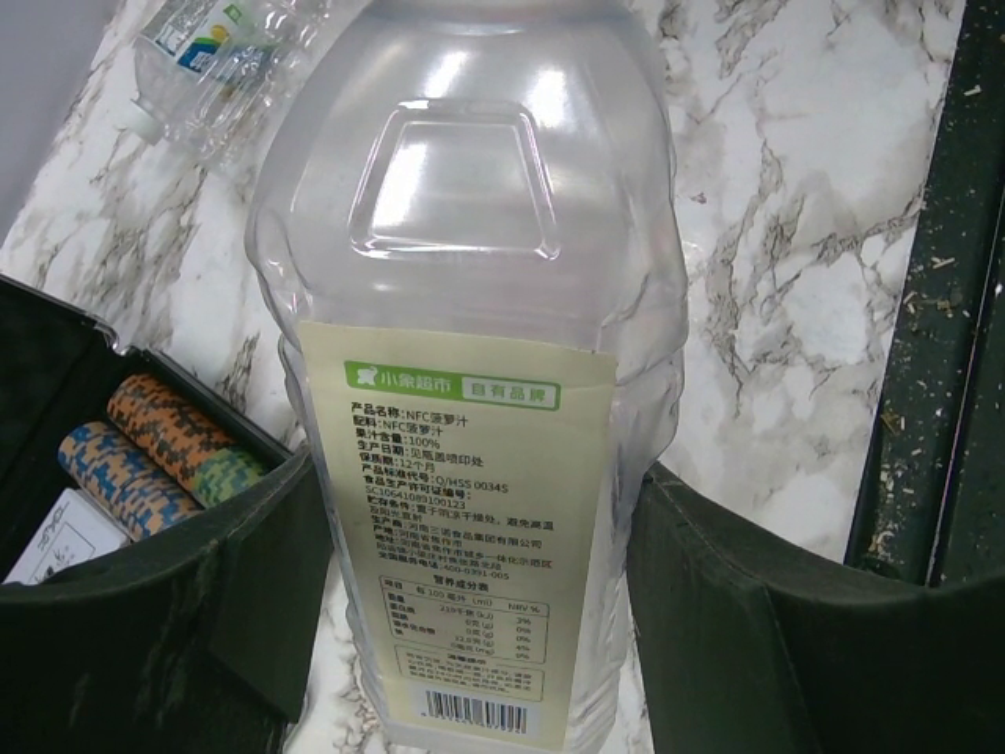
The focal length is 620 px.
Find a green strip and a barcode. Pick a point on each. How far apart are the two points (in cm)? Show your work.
Green strip: at (399, 380), depth ≈ 10.0 cm
Barcode: at (468, 710), depth ≈ 16.1 cm
Difference across the image ≈ 8.7 cm
Depth difference = 16.1 - 10.0 = 6.1 cm
Distance = √(difference across the image² + depth difference²) = √(8.7² + 6.1²) = 10.6 cm
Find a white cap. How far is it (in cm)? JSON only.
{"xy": [142, 121], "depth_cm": 46.5}
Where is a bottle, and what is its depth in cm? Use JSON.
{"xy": [465, 255], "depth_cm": 9.3}
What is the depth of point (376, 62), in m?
0.103
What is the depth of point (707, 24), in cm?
37.5
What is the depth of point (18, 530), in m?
0.409
